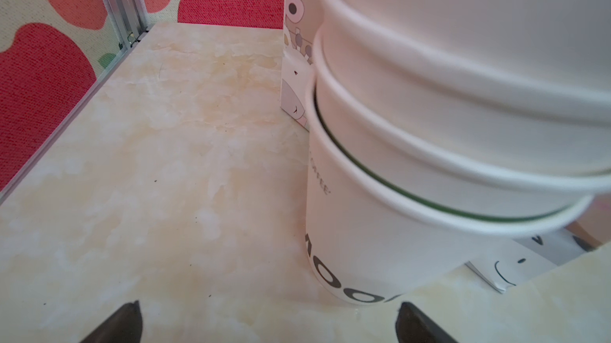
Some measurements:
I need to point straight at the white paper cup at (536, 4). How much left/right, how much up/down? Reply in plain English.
In the wrist camera view, aligning the jaws with the white paper cup at (536, 4) takes a move of 4.0 centimeters to the right and 9.0 centimeters up.
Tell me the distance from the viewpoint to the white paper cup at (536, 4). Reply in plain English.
The white paper cup at (536, 4) is at a depth of 3.9 centimeters.
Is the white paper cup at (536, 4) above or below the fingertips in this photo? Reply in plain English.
In the photo, the white paper cup at (536, 4) is above the fingertips.
